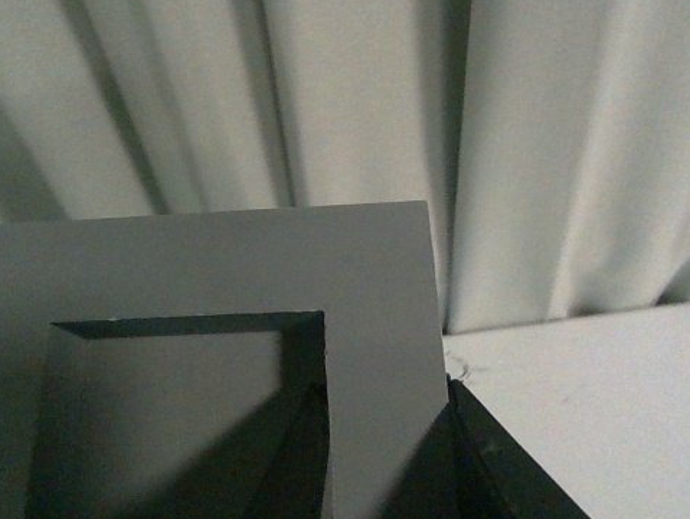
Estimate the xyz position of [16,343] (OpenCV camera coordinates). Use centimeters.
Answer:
(-5.7, 1.5, 9.5)

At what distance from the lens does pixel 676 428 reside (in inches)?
16.82

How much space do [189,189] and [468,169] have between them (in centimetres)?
17.8

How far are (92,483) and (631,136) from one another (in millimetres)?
372

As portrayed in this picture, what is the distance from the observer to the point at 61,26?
0.973ft

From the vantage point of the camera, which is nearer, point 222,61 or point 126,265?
point 126,265

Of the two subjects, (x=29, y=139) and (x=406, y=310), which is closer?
(x=406, y=310)

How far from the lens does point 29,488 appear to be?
0.291ft

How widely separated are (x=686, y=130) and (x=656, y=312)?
0.619ft

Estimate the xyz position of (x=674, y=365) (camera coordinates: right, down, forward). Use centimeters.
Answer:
(26.1, 8.4, 46.4)

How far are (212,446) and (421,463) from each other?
1.47 inches

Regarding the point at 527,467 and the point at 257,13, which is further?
the point at 257,13

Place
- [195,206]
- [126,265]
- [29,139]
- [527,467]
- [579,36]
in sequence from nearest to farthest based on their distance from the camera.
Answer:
[527,467] < [126,265] < [579,36] < [29,139] < [195,206]

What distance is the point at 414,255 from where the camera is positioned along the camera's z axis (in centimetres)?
10.1

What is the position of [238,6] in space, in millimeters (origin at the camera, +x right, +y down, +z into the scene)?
(-55, -131, 295)

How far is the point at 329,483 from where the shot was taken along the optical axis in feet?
0.28

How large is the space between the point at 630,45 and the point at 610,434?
27.3cm

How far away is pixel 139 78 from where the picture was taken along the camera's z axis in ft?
1.01

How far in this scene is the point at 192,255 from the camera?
0.10 meters

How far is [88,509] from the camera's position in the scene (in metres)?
0.10

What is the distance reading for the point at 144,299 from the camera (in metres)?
0.10

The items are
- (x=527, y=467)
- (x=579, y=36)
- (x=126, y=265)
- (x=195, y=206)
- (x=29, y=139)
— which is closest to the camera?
(x=527, y=467)

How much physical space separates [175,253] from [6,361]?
0.03 metres
